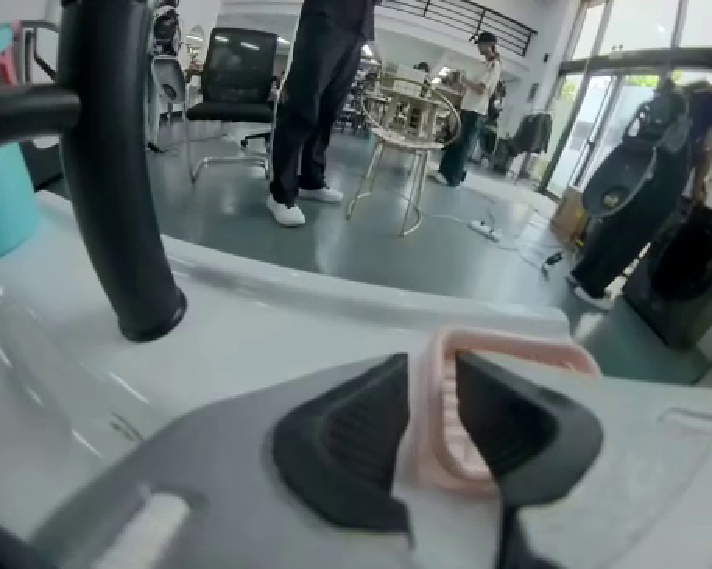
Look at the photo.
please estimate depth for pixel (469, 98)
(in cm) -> It's about 152.3 centimeters away.
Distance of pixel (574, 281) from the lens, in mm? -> I'd say 999 millimeters.
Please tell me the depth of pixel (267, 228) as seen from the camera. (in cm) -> The depth is 108.0 centimeters.
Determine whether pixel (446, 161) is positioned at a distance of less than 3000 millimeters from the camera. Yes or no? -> yes
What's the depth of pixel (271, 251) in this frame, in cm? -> It's roughly 96.6 centimeters from the lens.
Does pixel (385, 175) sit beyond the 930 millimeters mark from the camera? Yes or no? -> yes
